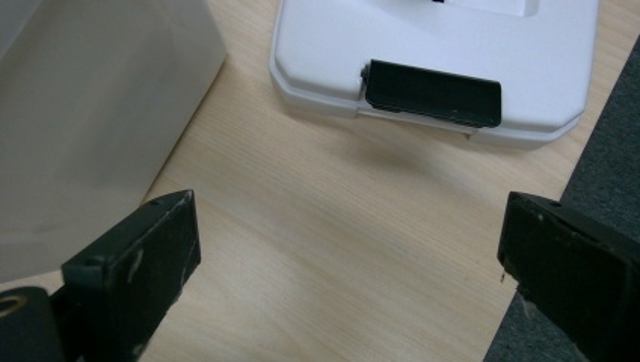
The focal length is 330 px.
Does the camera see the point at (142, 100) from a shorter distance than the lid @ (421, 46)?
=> yes
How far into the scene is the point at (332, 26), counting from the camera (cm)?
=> 18.1
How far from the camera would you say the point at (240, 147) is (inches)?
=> 7.9
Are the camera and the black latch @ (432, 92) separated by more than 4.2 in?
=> yes
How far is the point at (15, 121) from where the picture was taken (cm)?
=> 9.9
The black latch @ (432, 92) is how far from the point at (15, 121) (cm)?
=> 16.1
